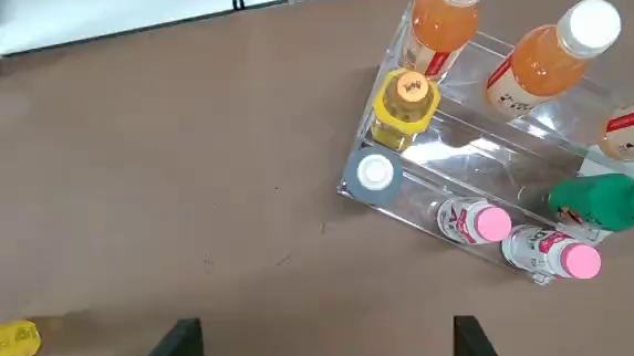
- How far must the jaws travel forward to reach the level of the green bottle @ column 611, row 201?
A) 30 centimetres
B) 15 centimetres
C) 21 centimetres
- A
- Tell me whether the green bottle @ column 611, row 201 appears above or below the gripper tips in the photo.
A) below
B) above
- B
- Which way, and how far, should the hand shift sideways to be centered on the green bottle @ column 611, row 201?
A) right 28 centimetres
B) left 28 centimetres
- A
